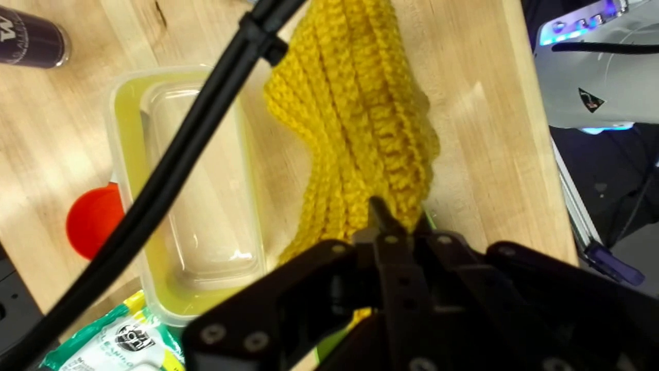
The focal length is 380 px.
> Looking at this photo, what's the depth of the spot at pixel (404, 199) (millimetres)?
151
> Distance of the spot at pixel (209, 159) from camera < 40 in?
Yes
